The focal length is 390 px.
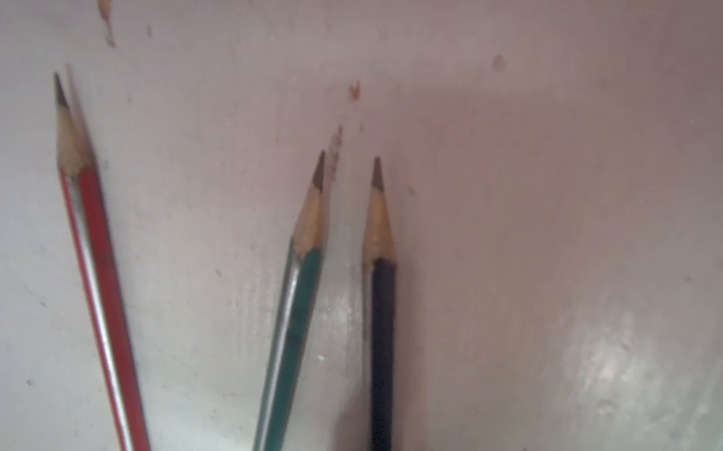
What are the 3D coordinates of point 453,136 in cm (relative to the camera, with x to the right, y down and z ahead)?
(1.7, -1.5, 7.4)

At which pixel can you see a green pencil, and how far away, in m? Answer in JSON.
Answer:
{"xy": [291, 349], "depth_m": 0.093}

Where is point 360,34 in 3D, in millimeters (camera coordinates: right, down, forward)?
(0, -32, 75)

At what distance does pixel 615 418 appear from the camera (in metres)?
0.077

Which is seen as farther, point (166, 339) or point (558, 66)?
point (166, 339)

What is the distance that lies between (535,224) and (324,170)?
0.042 m

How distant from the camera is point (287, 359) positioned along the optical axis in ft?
0.308

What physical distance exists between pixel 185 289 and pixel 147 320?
17 mm

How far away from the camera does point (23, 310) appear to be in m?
0.116

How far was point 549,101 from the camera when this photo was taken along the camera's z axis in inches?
2.72

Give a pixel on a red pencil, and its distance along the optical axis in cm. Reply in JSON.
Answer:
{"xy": [108, 318], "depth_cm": 10.5}

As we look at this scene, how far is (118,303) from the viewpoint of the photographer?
10.6cm

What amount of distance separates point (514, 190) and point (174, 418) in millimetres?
108

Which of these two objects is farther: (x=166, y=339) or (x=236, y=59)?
(x=166, y=339)

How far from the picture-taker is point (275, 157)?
85 mm

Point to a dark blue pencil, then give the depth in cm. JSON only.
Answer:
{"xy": [381, 349], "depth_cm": 8.5}

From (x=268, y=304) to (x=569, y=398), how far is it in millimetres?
70

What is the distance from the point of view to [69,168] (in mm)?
97

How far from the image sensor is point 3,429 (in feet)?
0.440
